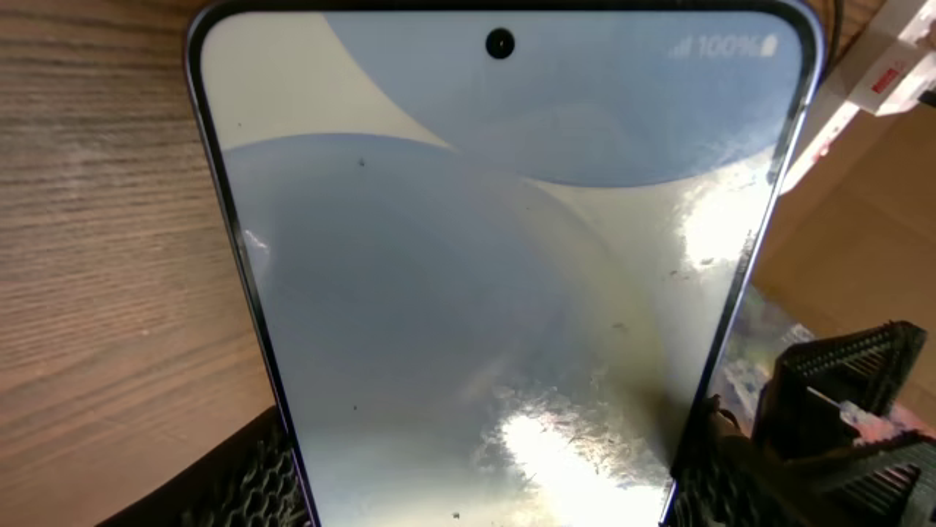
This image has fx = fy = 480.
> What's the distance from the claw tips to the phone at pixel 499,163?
approx. 2.2 inches
